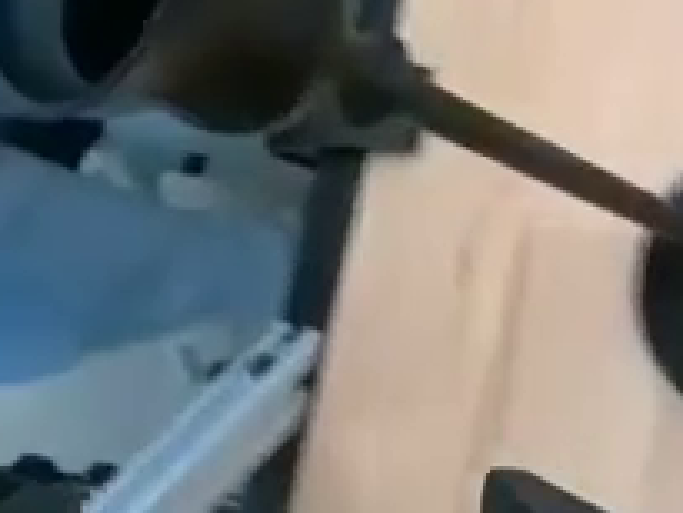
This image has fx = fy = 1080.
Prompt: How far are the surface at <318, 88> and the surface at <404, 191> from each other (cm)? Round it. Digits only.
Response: 21

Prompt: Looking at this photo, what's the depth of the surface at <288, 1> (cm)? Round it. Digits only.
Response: 10

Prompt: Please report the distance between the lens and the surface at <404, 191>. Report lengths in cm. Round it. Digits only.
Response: 32

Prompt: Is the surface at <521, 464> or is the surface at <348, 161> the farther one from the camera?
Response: surface at <348, 161>

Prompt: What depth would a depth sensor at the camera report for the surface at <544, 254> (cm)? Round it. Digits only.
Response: 29

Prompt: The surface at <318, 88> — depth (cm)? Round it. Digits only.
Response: 11

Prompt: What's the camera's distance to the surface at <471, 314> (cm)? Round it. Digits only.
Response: 30

